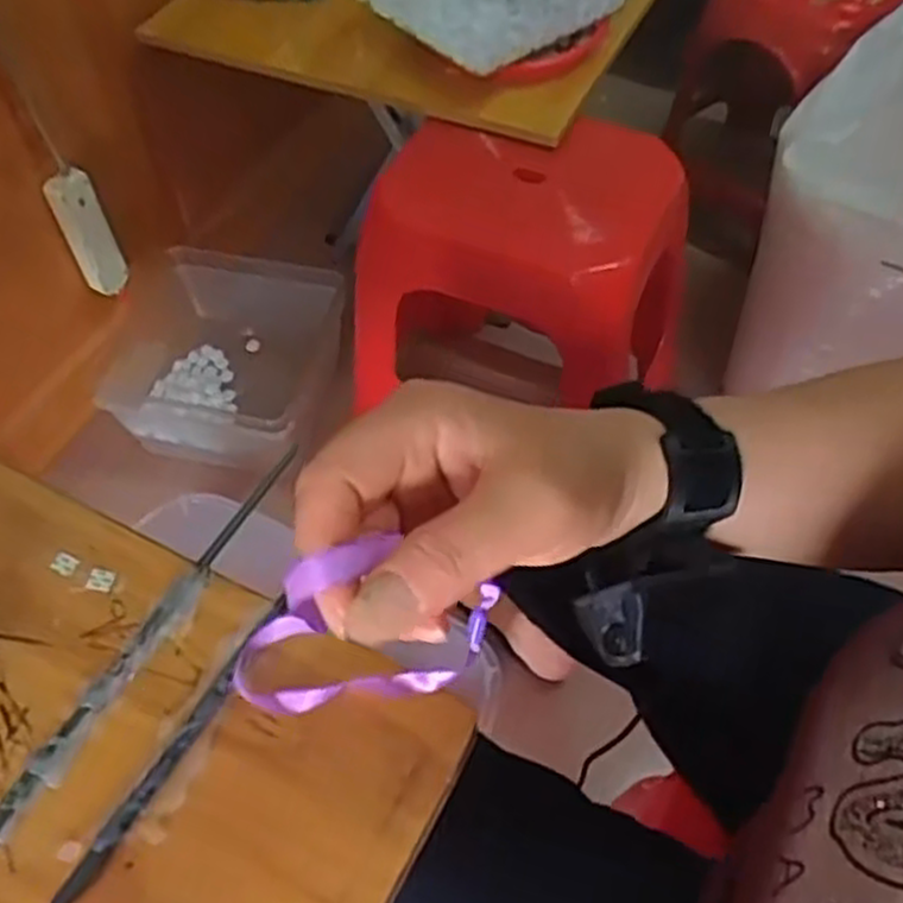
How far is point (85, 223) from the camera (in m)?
1.252
